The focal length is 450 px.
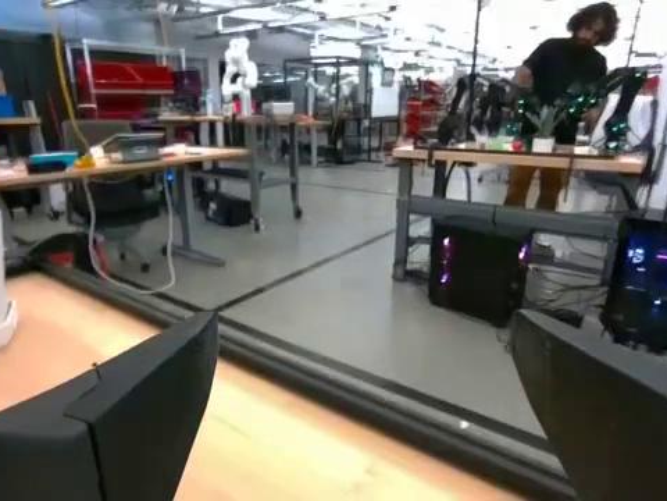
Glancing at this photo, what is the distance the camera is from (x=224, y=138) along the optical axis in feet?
13.09

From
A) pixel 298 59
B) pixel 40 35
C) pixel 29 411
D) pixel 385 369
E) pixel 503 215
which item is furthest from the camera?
pixel 298 59

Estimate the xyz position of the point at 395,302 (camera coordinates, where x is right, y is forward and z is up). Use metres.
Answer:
(0.358, 2.644, -0.305)

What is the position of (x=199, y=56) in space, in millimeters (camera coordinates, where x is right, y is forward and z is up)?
(-1487, 4899, 2141)

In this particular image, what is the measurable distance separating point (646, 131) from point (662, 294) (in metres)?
1.20

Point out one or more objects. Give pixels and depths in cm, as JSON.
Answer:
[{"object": "person", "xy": [575, 70], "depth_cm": 265.1}]

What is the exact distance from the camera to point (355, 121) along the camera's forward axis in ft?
18.67

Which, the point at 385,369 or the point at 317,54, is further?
the point at 317,54

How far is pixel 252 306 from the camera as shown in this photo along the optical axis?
257.6 cm

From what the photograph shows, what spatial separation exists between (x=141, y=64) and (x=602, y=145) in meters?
4.21

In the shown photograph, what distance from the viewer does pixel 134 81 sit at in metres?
4.41

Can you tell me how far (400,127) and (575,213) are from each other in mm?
3669

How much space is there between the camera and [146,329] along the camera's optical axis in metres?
0.51

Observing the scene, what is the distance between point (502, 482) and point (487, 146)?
240.9 cm

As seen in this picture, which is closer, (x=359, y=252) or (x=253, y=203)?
(x=359, y=252)

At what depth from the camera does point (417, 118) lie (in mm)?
5361

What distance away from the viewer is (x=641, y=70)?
8.173 feet

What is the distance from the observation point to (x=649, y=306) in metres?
1.89
